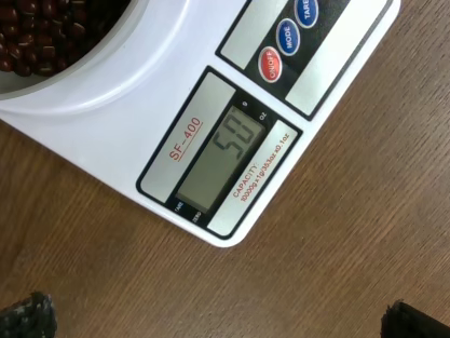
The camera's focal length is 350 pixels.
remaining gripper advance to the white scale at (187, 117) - 9.4 centimetres
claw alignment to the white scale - 1.7 centimetres left; 3.2 centimetres up
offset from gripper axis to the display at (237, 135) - 0.7 centimetres right; 2.3 centimetres up
